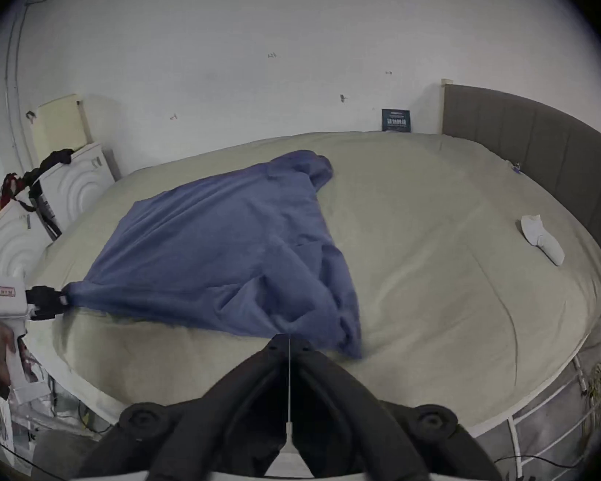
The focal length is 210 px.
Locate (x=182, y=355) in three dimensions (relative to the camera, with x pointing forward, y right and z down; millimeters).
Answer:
(189, -135, 131)

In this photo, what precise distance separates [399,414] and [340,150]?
2.455 feet

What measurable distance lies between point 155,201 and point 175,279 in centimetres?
37.2

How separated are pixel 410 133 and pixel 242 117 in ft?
3.001

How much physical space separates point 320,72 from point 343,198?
926mm

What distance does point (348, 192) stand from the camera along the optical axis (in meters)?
0.429

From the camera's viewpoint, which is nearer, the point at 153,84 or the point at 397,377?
the point at 397,377

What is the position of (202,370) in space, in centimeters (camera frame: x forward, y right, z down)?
(17.6, -10.3, 13.7)

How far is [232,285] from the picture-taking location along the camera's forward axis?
0.243 meters

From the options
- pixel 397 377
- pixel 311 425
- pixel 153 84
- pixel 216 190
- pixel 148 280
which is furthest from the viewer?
pixel 153 84

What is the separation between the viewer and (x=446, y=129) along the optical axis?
87.6 centimetres

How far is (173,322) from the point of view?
0.723ft

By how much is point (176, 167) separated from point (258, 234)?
0.824 m

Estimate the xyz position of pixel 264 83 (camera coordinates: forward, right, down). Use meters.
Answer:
(0.902, -0.184, -0.846)

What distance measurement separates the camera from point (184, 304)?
0.219 metres

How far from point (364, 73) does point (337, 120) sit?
1.065ft

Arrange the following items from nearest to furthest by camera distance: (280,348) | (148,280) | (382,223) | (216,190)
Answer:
(280,348) → (148,280) → (382,223) → (216,190)

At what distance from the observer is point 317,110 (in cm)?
100.4

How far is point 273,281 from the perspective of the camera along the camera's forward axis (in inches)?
9.47

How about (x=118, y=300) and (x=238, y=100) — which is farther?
(x=238, y=100)

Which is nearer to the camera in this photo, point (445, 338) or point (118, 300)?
point (445, 338)

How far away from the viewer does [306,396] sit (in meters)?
0.073

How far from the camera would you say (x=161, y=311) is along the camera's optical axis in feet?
0.714
